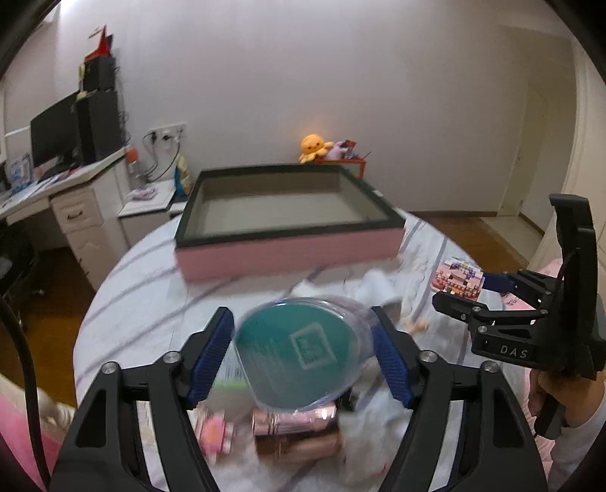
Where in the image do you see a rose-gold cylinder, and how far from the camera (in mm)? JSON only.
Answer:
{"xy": [295, 424], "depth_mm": 100}

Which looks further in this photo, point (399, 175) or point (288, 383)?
point (399, 175)

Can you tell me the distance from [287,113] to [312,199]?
40.83 inches

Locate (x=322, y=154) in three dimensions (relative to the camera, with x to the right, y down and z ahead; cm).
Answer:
(13.4, -51.4, 119.3)

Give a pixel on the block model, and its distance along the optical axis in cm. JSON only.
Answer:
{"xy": [460, 278], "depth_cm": 16.9}

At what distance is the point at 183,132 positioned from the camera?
109.1 centimetres

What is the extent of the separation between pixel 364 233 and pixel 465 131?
210.0cm

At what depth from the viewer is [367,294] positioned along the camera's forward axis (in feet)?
0.63

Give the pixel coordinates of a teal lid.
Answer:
(299,352)

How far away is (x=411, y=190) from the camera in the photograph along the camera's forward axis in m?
1.71

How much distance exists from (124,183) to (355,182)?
121.7 cm

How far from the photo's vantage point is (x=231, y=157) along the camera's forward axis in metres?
1.26

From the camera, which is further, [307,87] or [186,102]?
[307,87]

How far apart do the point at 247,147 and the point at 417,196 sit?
1417mm

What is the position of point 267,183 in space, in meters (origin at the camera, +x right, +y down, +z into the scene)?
(-0.057, -0.122, 0.422)

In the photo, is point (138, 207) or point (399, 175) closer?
point (138, 207)

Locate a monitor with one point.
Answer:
(53,136)

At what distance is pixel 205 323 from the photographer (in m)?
0.20

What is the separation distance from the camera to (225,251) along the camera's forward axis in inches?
8.97

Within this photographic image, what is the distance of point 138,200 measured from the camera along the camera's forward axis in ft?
3.31

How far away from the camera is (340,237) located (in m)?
0.25
